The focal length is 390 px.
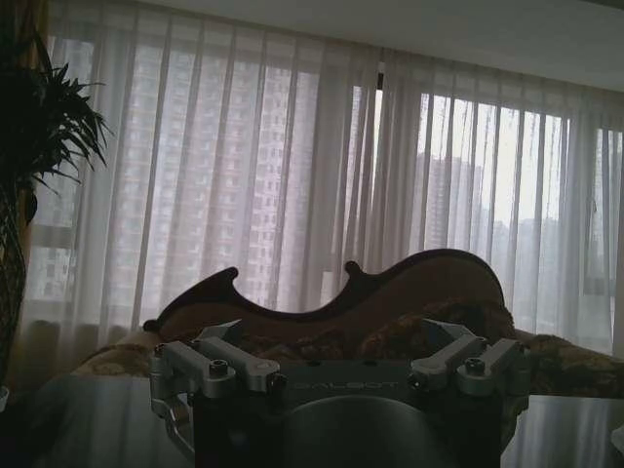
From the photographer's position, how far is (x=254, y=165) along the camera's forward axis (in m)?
2.26

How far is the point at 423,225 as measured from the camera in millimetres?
2447

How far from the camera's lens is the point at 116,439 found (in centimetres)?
34.5

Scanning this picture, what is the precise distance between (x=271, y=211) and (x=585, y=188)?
2186mm

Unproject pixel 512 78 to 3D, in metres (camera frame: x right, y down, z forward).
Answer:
(1.359, -1.079, 2.584)

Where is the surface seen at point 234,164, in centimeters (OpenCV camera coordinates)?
(-45.5, -42.7, 224.2)

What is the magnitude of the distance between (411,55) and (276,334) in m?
1.99

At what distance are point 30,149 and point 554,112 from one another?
302.3 centimetres

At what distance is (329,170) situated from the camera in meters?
2.34

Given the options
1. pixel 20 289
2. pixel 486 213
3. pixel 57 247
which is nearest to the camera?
pixel 20 289

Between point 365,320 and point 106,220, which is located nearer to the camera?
point 365,320

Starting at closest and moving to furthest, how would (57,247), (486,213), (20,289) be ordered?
(20,289) → (57,247) → (486,213)

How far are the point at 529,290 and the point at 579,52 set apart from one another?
1436 mm

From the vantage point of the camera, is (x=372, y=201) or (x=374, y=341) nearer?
(x=374, y=341)

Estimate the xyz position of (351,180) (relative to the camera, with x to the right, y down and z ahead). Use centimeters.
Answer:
(24.1, -34.9, 237.0)

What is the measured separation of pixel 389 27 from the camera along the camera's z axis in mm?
2019

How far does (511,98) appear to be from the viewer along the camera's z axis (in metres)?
2.58

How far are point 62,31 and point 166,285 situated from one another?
1.52 meters

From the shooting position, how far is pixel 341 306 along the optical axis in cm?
173.7

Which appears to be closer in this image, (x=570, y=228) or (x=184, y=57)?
(x=184, y=57)

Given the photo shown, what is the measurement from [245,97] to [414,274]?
4.635 ft

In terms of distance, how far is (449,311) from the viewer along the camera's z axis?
1.55 meters

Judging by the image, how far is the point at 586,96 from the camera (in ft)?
8.76
